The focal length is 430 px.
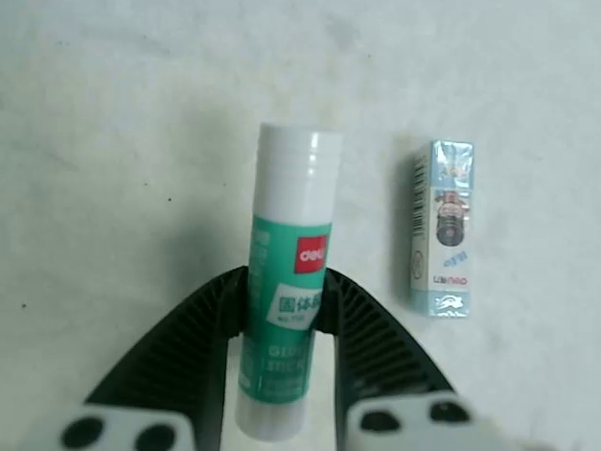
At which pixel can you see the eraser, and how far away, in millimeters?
(442, 230), 144 millimeters

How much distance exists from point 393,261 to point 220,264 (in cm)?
6.2

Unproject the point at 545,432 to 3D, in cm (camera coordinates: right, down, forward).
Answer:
(8.9, 7.5, 15.4)

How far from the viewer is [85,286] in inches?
5.69

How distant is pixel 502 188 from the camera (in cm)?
16.3

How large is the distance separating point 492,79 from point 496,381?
11.4cm

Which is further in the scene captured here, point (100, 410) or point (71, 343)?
point (71, 343)

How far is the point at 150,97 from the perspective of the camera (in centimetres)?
15.4

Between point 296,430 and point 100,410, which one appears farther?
point 296,430

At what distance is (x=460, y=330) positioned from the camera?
155 mm

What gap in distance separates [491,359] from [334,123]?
0.338 feet

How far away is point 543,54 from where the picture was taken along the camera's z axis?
171 millimetres

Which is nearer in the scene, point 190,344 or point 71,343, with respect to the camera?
point 190,344

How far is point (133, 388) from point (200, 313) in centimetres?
2.6

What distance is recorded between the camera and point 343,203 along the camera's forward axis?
157 mm

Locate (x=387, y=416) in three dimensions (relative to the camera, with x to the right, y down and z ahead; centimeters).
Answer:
(1.6, 3.5, 7.9)

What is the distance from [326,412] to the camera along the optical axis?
0.149 metres

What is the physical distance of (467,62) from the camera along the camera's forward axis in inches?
6.59

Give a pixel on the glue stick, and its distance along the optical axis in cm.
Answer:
[288, 282], 11.4 cm
